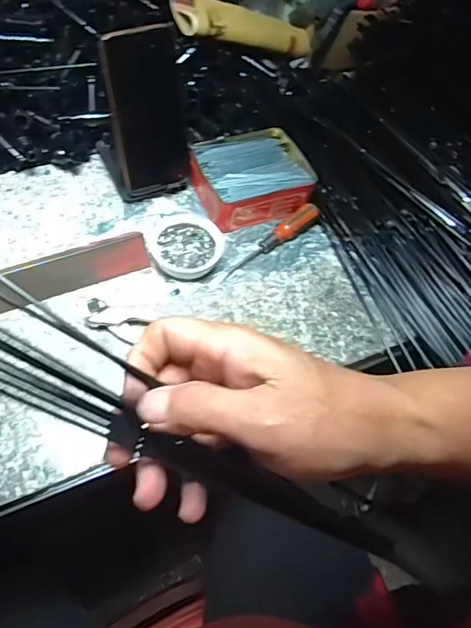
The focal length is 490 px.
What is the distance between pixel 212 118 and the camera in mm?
588

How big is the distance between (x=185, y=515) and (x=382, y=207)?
42.5cm

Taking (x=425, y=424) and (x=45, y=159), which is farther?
(x=45, y=159)

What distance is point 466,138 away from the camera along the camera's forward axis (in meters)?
0.559

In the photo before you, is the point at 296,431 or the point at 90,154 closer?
the point at 296,431

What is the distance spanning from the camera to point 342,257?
54.4 cm

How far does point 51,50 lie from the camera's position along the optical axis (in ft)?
1.762

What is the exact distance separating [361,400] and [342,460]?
0.026m

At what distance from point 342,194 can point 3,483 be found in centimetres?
44.5

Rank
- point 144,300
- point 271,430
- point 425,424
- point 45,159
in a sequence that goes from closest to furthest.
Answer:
1. point 271,430
2. point 425,424
3. point 144,300
4. point 45,159

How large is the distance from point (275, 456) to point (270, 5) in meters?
0.723

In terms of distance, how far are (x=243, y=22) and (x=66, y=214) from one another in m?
0.368

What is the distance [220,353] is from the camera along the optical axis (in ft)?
0.727

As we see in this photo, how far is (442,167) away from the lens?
1.827ft

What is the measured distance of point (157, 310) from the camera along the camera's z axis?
1.568ft

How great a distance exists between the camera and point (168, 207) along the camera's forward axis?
54.5 cm

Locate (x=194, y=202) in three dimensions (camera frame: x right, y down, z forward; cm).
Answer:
(-4.9, -13.2, 55.7)

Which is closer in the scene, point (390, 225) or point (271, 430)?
point (271, 430)

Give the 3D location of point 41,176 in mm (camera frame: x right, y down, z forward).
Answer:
(-233, -164, 546)

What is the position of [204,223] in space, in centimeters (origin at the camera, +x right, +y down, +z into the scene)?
(-3.4, -9.8, 51.5)

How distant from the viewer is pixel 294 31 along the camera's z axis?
2.292 ft

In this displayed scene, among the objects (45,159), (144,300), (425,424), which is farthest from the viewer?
(45,159)

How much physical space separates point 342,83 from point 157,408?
58.5 cm
